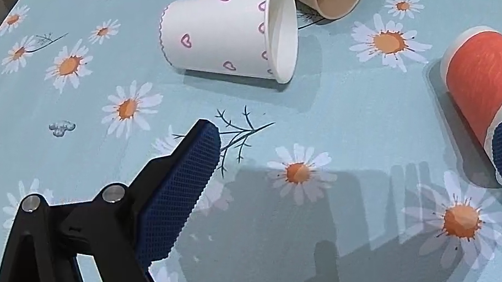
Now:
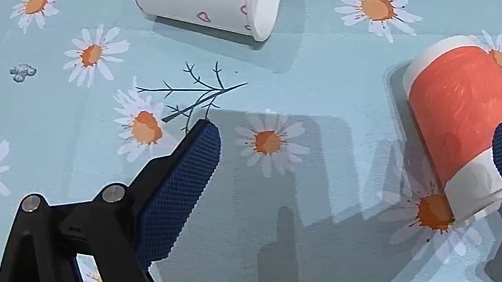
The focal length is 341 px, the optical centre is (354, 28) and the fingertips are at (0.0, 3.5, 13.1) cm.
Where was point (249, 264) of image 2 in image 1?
out of view
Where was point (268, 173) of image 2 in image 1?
[300, 201]
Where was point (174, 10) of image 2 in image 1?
[201, 63]
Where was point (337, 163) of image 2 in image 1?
[364, 187]
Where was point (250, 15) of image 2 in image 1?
[271, 60]
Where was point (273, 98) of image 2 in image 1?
[300, 134]
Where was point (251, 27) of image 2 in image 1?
[273, 71]
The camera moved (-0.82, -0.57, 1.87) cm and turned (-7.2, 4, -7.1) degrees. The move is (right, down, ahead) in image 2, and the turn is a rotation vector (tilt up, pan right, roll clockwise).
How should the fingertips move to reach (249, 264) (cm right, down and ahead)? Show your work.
In image 1: out of view, so can't triangulate
Estimated depth ≈ 13.2 cm
Right of the camera ≈ -5.2 cm
Down from the camera ≈ 11.7 cm
Offset = (right, down, depth) - fingertips = (-5.2, 11.7, 13.2) - (0.0, 3.5, 13.1) = (-5.2, 8.2, 0.1) cm
Would closing now pinch that exact spot? no
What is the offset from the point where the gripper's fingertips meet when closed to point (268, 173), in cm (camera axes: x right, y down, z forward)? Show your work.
In image 1: (300, 201)
Lens distortion: too large to triangulate
Estimated depth ≈ 16.7 cm
Right of the camera ≈ -4.6 cm
Down from the camera ≈ 7.8 cm
Offset = (right, down, depth) - fingertips = (-4.6, 7.8, 16.7) - (0.0, 3.5, 13.1) = (-4.6, 4.3, 3.6) cm
Would closing now pinch that exact spot? no
